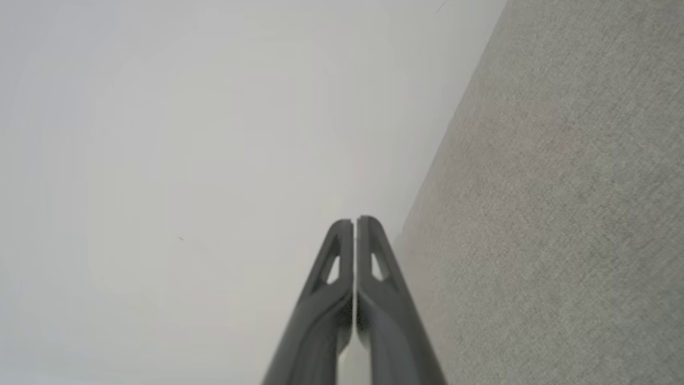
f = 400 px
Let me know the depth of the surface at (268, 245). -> 732 mm
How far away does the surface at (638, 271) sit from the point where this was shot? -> 166 mm
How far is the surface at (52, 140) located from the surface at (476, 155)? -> 590 mm
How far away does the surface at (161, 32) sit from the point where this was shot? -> 509 mm
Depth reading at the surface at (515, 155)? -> 267 mm
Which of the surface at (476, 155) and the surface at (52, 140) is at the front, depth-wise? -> The surface at (476, 155)
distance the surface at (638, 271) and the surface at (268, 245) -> 624 mm
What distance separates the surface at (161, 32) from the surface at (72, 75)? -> 137 mm
